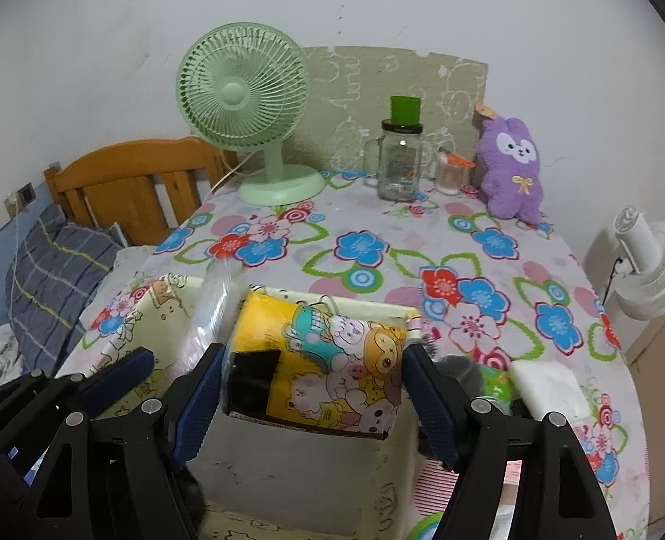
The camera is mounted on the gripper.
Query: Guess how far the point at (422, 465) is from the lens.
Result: 17.4 centimeters
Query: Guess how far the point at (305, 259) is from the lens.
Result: 36.9 centimeters
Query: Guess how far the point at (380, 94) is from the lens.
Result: 49.7 centimeters
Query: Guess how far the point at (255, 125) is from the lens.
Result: 37.3 centimeters
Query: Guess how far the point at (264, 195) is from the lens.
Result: 49.5 centimeters
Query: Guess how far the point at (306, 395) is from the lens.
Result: 9.8 centimeters
